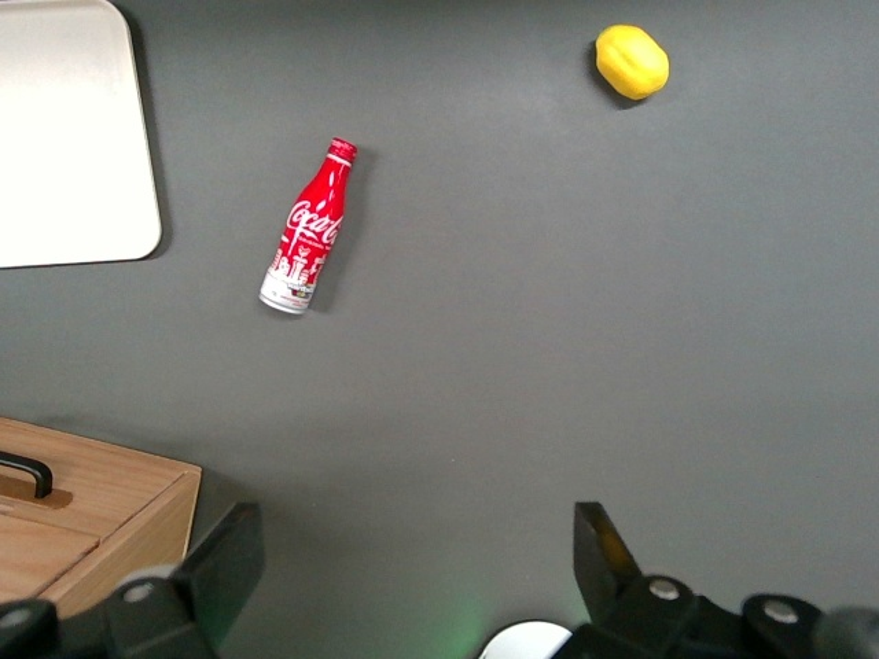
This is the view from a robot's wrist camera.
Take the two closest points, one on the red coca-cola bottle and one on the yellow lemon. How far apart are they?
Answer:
About 26 cm.
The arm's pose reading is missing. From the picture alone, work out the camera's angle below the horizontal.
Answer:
About 79 degrees.
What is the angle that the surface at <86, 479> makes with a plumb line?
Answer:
About 2 degrees.
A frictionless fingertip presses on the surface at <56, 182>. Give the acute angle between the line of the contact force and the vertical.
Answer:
About 1 degree.
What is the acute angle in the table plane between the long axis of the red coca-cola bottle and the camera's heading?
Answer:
About 27 degrees.
